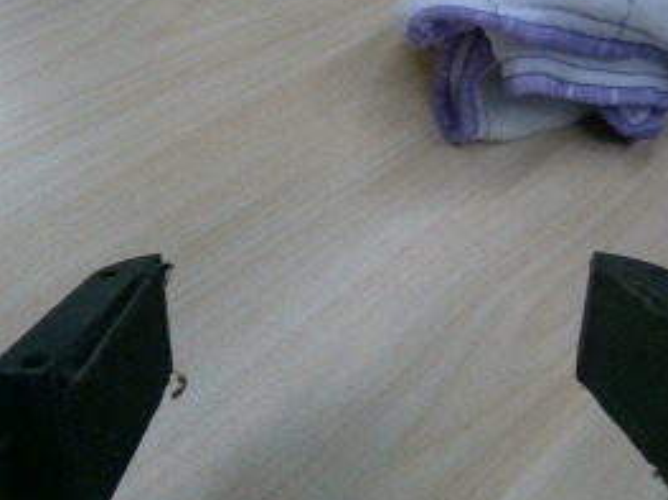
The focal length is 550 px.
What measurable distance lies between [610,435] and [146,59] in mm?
188

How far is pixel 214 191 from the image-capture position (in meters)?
0.169

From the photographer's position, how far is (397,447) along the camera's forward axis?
0.133 meters

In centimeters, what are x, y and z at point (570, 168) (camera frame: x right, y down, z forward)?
(7.6, -2.6, 17.8)

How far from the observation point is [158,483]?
12.7 centimetres

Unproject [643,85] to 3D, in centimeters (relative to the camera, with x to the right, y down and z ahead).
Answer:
(10.1, -5.4, 17.8)

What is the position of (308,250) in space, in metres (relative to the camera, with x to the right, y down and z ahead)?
(-0.007, 0.000, 0.160)

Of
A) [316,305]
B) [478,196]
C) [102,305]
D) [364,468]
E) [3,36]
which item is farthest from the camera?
[3,36]

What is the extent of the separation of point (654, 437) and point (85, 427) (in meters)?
0.076

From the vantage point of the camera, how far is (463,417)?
0.137 metres

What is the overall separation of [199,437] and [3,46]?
0.163 m

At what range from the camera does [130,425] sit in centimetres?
8.1

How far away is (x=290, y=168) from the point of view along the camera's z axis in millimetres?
174

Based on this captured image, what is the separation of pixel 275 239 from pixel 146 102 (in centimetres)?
7.2

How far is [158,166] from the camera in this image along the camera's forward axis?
0.174m

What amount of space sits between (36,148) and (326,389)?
0.121 meters

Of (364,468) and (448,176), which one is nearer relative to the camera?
(364,468)

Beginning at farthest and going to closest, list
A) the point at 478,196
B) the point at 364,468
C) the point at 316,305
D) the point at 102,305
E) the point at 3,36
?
1. the point at 3,36
2. the point at 478,196
3. the point at 316,305
4. the point at 364,468
5. the point at 102,305

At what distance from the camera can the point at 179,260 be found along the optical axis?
0.157m

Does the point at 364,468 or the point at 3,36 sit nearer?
the point at 364,468

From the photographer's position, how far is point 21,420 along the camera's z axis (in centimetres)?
6.3

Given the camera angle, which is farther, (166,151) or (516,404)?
(166,151)
